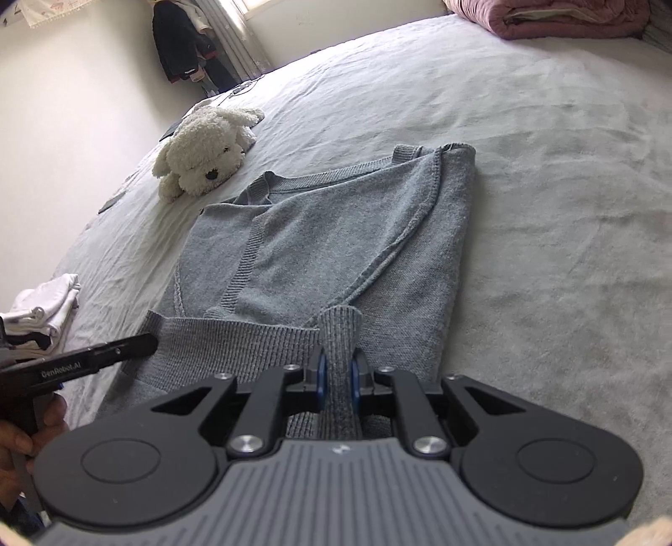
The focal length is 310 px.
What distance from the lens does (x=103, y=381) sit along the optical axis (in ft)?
0.911

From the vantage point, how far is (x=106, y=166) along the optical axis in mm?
1503

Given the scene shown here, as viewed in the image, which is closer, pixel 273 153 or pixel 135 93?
pixel 273 153

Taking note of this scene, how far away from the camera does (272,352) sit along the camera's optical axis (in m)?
0.170

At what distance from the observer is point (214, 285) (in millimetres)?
274

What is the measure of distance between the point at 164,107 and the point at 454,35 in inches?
86.83

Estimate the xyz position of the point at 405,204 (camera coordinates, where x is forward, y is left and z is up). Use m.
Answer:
(0.224, -0.050, 0.055)

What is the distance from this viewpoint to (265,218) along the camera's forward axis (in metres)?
0.293

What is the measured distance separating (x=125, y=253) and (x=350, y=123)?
1.475 ft

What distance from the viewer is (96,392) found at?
27.2cm

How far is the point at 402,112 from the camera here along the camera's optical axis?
0.368 meters

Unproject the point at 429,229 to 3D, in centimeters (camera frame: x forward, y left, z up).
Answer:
(20.5, -6.2, 3.4)

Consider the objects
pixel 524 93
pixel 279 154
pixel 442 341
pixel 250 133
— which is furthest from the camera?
pixel 250 133

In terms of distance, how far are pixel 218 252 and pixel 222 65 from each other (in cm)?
254.4

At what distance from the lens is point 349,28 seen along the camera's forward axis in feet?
5.769

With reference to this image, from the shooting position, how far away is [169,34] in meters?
1.551

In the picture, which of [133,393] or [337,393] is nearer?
[337,393]

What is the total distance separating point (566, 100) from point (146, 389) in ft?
1.708

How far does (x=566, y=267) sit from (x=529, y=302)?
0.122 ft

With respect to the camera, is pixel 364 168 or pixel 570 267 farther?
pixel 364 168

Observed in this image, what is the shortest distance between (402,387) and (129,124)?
7.896ft

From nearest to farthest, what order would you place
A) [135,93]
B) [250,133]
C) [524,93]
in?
[524,93], [250,133], [135,93]

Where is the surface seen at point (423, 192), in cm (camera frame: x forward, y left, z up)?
(22.2, -6.4, 6.5)
